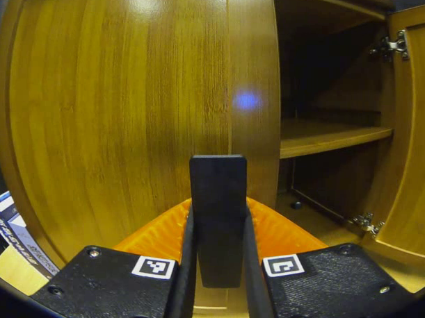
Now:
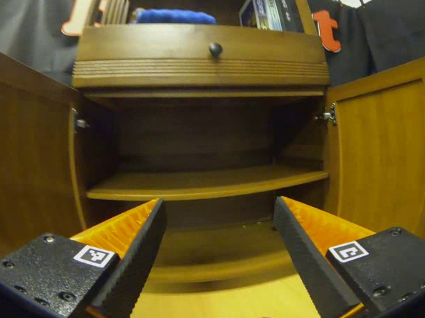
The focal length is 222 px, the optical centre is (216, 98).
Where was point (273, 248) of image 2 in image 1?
hidden
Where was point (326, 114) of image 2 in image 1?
[391, 45]
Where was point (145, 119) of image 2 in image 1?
hidden
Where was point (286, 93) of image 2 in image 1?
[347, 3]
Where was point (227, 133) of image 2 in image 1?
hidden
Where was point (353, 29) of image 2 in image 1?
out of view
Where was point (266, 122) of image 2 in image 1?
[290, 66]
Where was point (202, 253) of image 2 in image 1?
hidden
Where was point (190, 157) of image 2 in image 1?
hidden
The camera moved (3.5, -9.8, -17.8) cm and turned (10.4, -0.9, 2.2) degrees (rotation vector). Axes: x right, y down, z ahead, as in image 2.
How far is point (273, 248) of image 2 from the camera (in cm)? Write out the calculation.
Match in image 1: hidden, so can't triangulate
Depth by eye ≈ 50.1 cm
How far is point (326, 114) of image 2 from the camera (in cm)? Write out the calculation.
Match in image 1: (391, 45)
Lens distortion: too large to triangulate
Depth by eye ≈ 44.5 cm
